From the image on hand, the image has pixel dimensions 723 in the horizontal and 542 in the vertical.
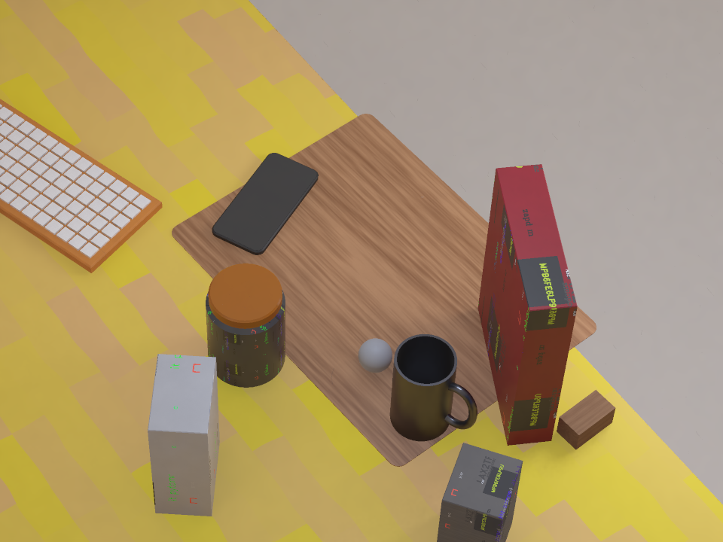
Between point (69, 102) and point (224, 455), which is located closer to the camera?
point (224, 455)

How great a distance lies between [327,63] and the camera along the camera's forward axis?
353.2 cm

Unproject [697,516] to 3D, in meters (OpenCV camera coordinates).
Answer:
(0.374, 0.273, 2.323)

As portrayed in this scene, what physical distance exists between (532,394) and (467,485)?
0.159m

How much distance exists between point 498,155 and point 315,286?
0.988 metres

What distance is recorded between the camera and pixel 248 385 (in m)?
2.395

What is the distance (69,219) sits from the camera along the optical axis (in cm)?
252.6

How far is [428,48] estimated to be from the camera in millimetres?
3560

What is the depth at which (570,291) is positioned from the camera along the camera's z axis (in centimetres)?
217.7

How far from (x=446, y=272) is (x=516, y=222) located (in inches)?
11.71

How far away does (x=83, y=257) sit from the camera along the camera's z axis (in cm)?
249.6

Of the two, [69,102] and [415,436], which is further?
[69,102]

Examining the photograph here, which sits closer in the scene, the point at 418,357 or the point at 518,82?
the point at 418,357

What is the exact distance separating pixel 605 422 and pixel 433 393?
22.1 centimetres

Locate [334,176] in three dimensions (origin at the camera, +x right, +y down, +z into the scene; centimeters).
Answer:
(-3.3, -11.8, 260.0)

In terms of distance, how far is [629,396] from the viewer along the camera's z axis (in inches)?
123.72

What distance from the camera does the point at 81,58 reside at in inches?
106.62
